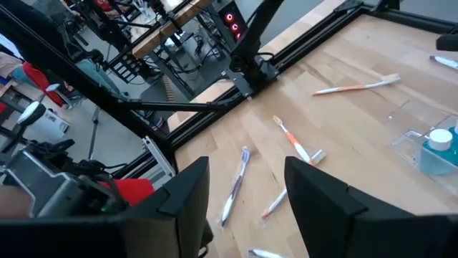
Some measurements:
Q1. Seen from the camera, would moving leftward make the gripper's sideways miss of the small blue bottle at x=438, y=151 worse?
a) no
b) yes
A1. b)

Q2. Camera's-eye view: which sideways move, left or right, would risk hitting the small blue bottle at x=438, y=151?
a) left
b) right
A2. b)

